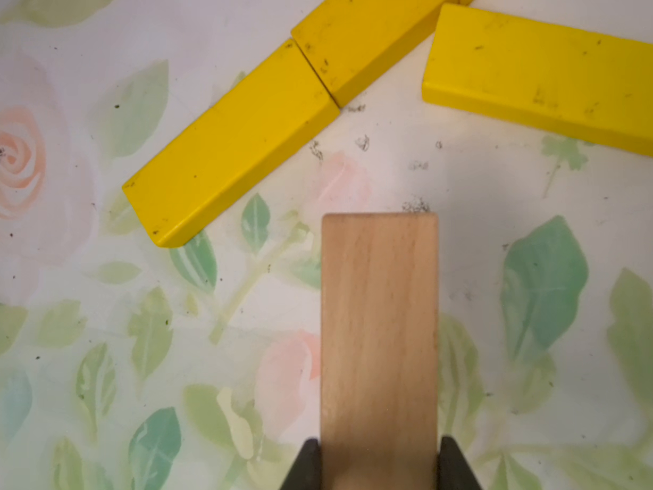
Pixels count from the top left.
- Find how much deeper the point at (x=167, y=65) is than the yellow stem at pixel (x=375, y=23) in this image. No need to be exact. Say it as you would aloud.
- Forty millimetres
- Quick one: depth of the pale wood block at pixel (x=378, y=311)? No need to be exact. Say it as you would aloud.
- Eighty-eight millimetres
- How far into the scene is the point at (x=338, y=282), counting from the camera? No need to be exact. Say it as you would aloud.
- Ninety millimetres
- The point at (x=448, y=79): more than 50 millimetres from the lens or not? Write 1 for yes and 0 for no.
- 1
- Guess how far the point at (x=74, y=40) is from the lens. No need to be exact. Say it as you would aloud.
- One hundred eighty-six millimetres
